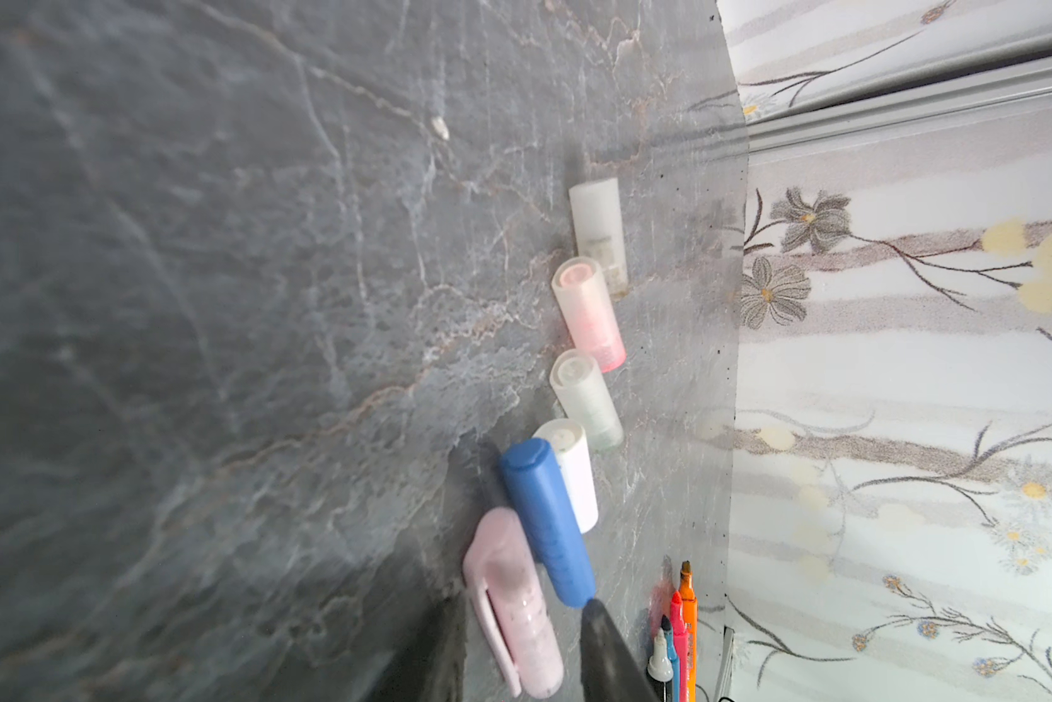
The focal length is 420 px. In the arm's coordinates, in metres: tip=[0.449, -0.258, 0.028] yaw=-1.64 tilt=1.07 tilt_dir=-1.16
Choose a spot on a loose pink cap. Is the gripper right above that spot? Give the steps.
Loose pink cap: pixel (514, 609)
Going straight down, the gripper lands at: (494, 606)
Offset right in the picture ≈ 0.005 m
Offset up in the picture ≈ -0.003 m
Picture right, in the arm's axes = (cos(yaw), sin(yaw)) = (cos(-1.64), sin(-1.64)) = (-0.069, -0.998)
Picture up, in the arm's axes = (-sin(yaw), cos(yaw)) = (0.998, -0.069)
Move = offset right × picture right + offset up × picture up = 0.005 × (-0.069, -0.998) + (-0.003) × (0.998, -0.069) = (-0.003, -0.005) m
Target = tip + move = (0.449, -0.258) + (-0.003, -0.005) = (0.446, -0.263) m
Distance to move = √((-0.003)² + (-0.005)²) = 0.006 m
Lined up (within 0.02 m)? 0.006 < 0.02, so yes
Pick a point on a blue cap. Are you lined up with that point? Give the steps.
Blue cap: pixel (543, 518)
Going straight down, the gripper lands at: (494, 606)
Offset right in the picture ≈ 0.013 m
Offset up in the picture ≈ 0.016 m
Picture right, in the arm's axes = (cos(yaw), sin(yaw)) = (cos(-1.64), sin(-1.64)) = (-0.069, -0.998)
Picture up, in the arm's axes = (-sin(yaw), cos(yaw)) = (0.998, -0.069)
Move = offset right × picture right + offset up × picture up = 0.013 × (-0.069, -0.998) + 0.016 × (0.998, -0.069) = (0.015, -0.014) m
Target = tip + move = (0.449, -0.258) + (0.015, -0.014) = (0.464, -0.272) m
Distance to move = √(0.015² + (-0.014)²) = 0.021 m
Lined up (within 0.02 m)? 0.021 ≥ 0.02, so no
